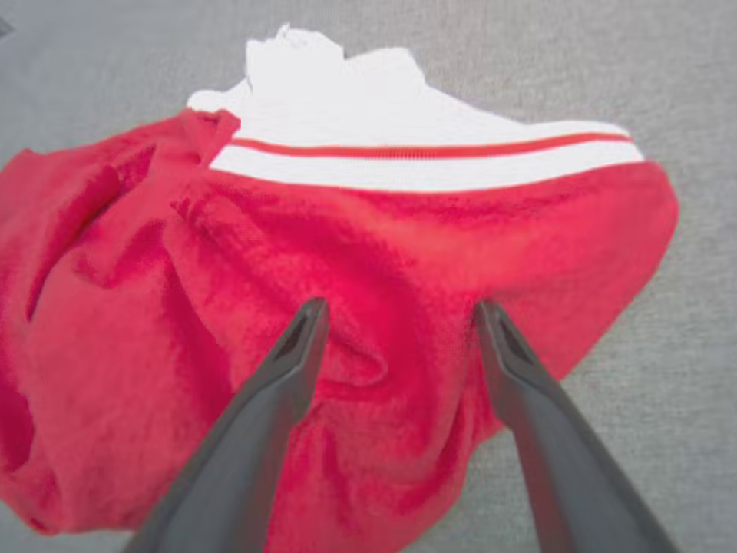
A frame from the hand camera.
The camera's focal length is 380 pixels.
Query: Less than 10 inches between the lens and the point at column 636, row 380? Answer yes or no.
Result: Yes
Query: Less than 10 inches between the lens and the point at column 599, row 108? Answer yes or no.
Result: Yes
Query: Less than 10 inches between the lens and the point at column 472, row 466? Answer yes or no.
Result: Yes
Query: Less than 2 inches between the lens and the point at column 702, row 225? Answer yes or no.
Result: No
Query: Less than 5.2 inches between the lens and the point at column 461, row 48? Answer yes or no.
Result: No
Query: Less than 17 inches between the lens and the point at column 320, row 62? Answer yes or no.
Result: Yes
